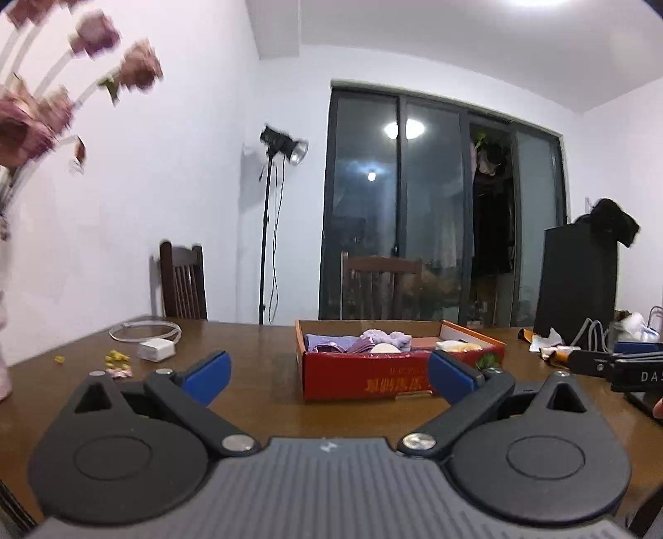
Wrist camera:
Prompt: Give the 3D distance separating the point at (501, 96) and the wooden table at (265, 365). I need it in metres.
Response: About 2.971 metres.

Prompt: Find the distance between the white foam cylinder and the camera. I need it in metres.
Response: No white foam cylinder visible.

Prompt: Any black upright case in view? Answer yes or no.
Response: Yes.

